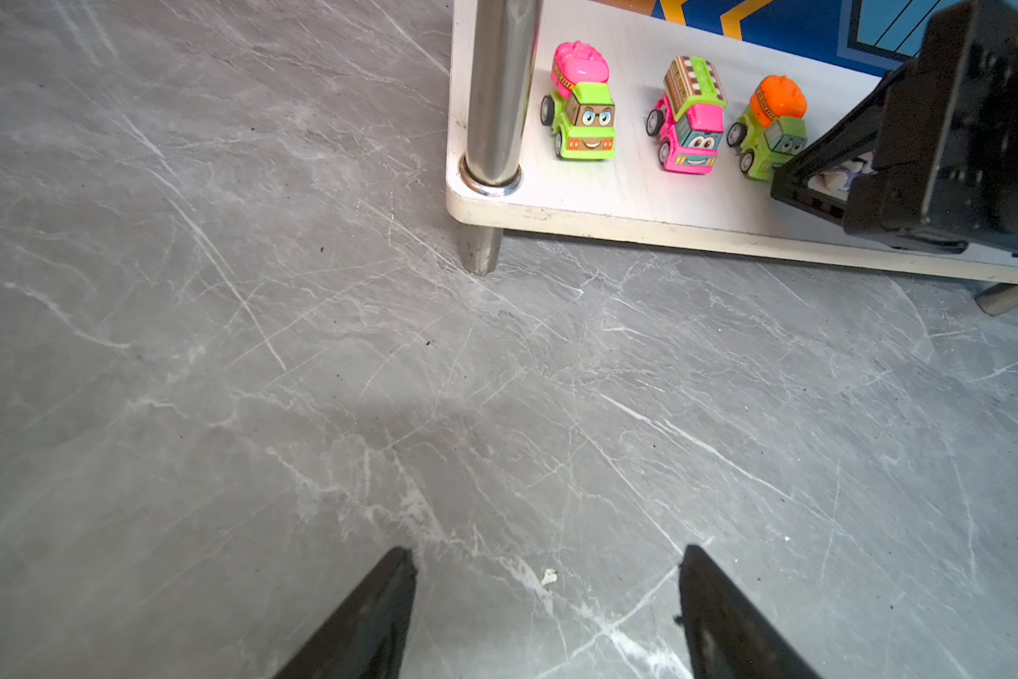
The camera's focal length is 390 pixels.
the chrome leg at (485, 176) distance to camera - 18.2 centimetres
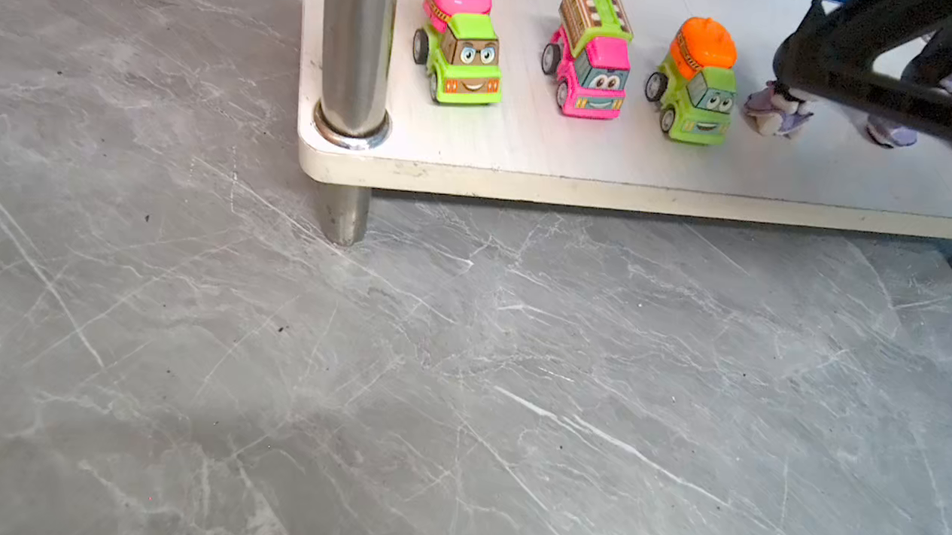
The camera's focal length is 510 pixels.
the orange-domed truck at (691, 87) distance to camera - 24.2 centimetres
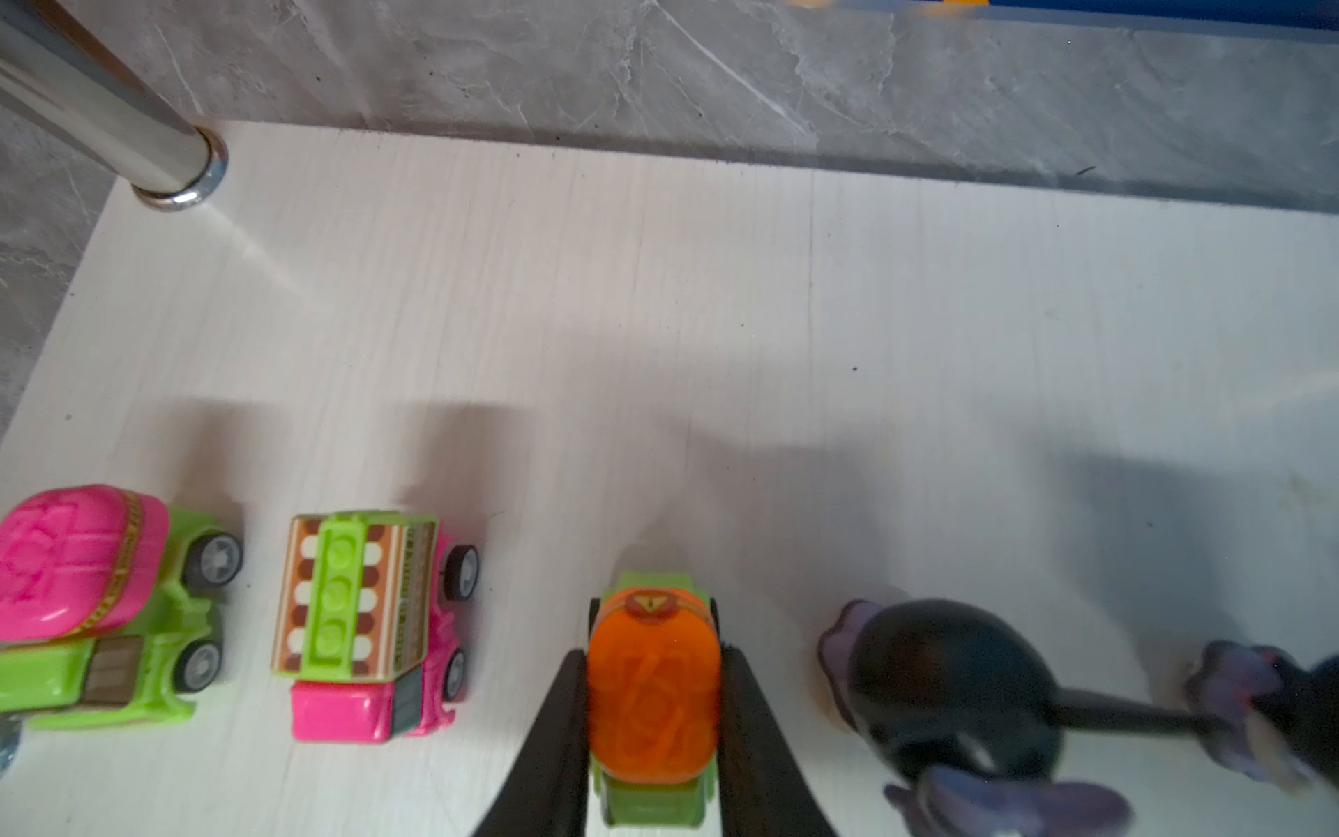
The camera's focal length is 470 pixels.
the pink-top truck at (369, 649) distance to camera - 9.1 centimetres
